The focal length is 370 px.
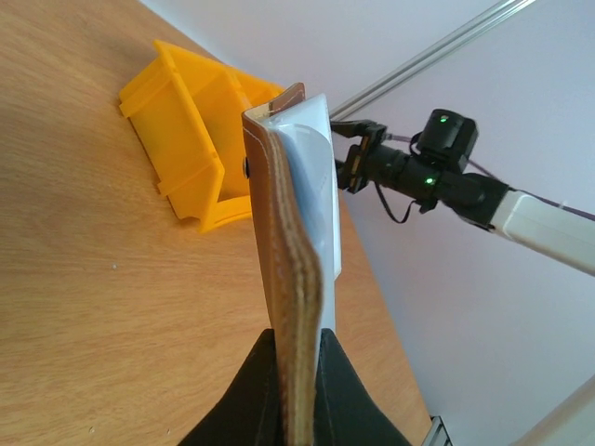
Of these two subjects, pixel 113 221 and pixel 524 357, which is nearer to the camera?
pixel 113 221

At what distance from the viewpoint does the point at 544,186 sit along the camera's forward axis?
69.1 centimetres

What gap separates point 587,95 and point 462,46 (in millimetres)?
264

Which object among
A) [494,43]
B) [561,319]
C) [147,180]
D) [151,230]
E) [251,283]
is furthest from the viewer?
[494,43]

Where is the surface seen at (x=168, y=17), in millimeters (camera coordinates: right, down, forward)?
(-193, -311, 552)

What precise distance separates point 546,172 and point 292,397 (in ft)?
2.628

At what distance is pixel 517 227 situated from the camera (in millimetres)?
423

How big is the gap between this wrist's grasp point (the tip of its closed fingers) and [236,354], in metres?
0.278

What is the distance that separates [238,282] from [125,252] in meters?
0.137

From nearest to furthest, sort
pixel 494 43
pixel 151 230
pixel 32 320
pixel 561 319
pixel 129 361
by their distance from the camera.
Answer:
1. pixel 32 320
2. pixel 129 361
3. pixel 151 230
4. pixel 561 319
5. pixel 494 43

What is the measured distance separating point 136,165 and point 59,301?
0.508ft

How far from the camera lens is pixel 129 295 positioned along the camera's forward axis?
283 millimetres

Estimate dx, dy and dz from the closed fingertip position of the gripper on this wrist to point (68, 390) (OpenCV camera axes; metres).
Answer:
(-0.138, 0.070, 0.124)

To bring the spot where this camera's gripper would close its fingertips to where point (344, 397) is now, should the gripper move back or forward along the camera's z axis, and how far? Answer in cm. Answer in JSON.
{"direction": "back", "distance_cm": 3.5}

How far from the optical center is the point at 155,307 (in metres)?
0.299

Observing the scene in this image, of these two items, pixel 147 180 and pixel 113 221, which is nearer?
pixel 113 221

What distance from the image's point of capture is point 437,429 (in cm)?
70.0

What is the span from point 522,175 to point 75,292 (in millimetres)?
773

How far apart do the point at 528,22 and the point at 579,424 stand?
29.16 inches

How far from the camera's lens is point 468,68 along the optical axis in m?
0.792

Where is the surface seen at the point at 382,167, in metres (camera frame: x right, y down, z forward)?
(0.125, -0.075, 0.517)

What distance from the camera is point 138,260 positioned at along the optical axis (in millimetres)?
305

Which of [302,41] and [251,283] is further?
[302,41]

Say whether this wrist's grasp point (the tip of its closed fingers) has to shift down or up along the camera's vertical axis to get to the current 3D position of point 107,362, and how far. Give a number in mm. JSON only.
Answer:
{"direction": "down", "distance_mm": 63}

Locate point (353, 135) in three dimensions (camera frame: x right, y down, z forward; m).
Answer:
(0.084, -0.122, 0.519)

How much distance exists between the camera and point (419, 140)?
50.0cm

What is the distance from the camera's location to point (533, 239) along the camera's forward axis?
41.5 cm
